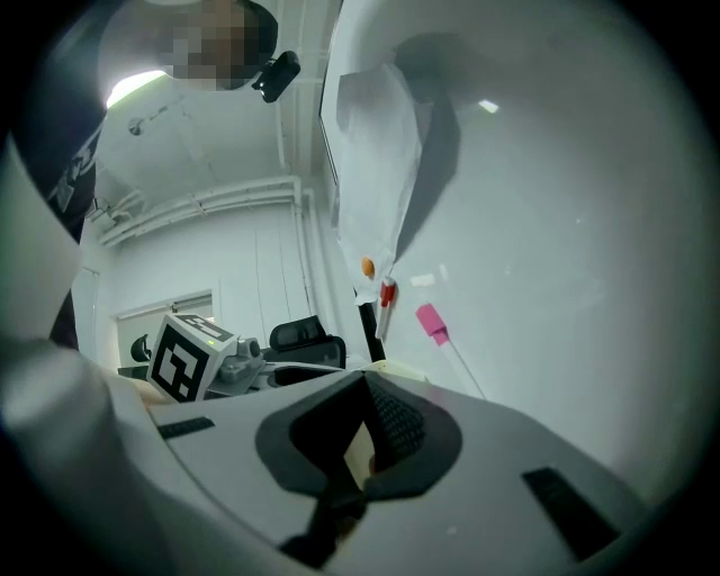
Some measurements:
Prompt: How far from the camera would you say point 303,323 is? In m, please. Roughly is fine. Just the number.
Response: 1.02

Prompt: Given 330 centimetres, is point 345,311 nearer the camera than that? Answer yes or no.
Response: yes

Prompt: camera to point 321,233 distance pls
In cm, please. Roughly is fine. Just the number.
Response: 219

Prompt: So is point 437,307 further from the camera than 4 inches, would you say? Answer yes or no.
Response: yes

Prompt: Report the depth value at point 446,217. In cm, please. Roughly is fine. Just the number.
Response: 10

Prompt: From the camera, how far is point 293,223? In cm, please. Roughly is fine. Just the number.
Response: 213

